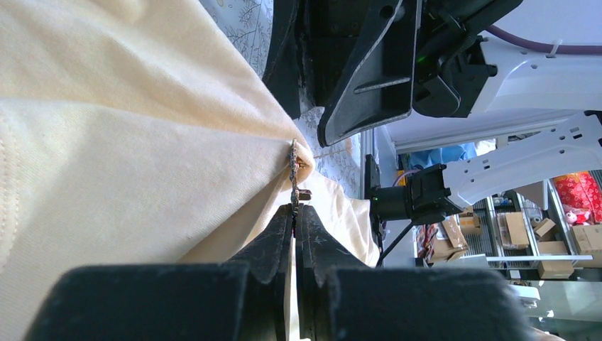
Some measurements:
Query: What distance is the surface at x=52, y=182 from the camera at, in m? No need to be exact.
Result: 0.13
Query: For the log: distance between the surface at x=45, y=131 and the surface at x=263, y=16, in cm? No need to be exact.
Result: 25
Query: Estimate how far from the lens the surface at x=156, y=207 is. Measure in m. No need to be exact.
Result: 0.16
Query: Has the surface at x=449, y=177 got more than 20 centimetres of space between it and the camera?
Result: Yes
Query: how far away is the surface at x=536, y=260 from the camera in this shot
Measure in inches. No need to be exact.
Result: 132
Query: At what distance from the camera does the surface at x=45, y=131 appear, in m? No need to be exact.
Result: 0.13
